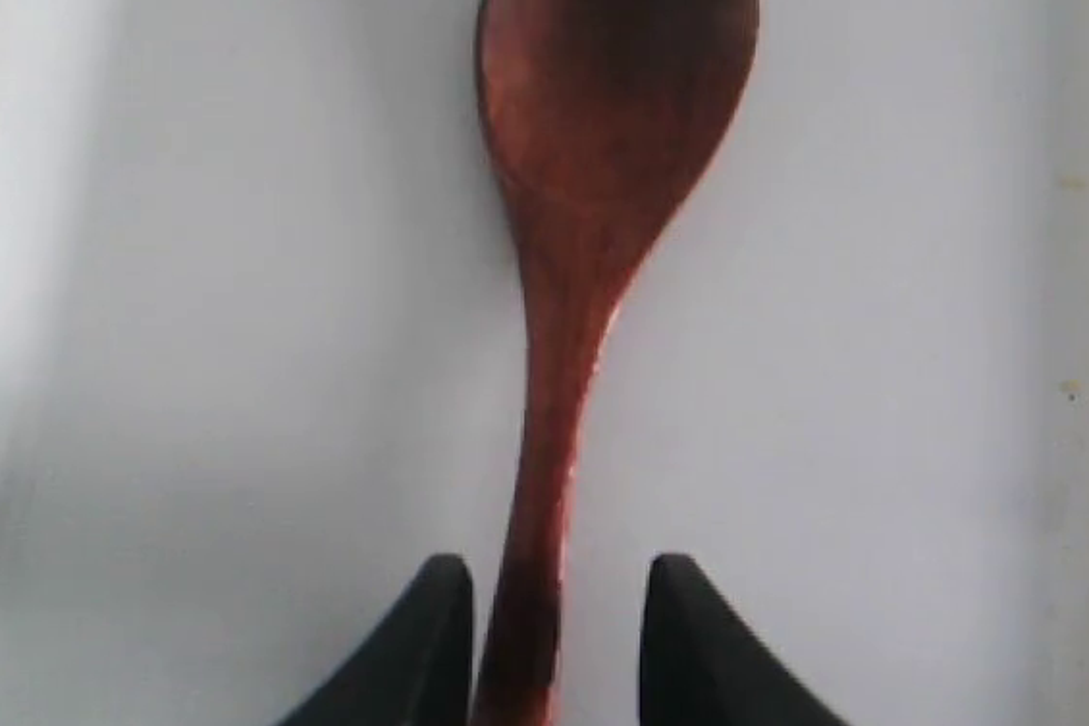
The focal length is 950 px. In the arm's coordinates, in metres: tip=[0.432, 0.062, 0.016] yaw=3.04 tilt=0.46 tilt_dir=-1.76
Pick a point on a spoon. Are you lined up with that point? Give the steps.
Spoon: pixel (592, 181)
Spot straight below the gripper: (561, 617)
Error right in the image ≈ 0.003 m
Error up in the image ≈ 0.061 m
Image right, in the arm's axes = (cos(yaw), sin(yaw)) = (cos(3.04), sin(3.04)) = (-0.995, 0.101)
Image up, in the arm's axes = (-sin(yaw), cos(yaw)) = (-0.101, -0.995)
Move = error right · image right + error up · image up = 0.003 · (-0.995, 0.101) + 0.061 · (-0.101, -0.995) = (-0.009, -0.060) m
Goal = tip + move = (0.432, 0.062) + (-0.009, -0.060) = (0.423, 0.002) m
Length of the move = √((-0.009)² + (-0.060)²) = 0.061 m
Lined up (within 0.02 m)? 0.061 ≥ 0.02, so no
